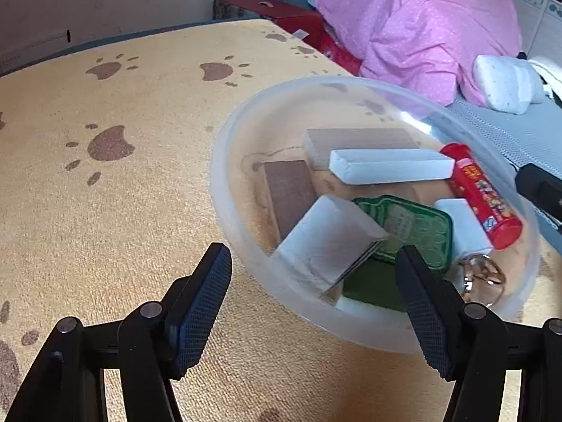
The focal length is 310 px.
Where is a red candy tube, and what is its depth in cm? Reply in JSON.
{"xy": [470, 183], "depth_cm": 19.7}
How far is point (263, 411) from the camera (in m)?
0.101
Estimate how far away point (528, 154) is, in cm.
93.2
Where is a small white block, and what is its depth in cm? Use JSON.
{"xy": [354, 165], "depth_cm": 18.8}
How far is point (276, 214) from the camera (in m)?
0.167
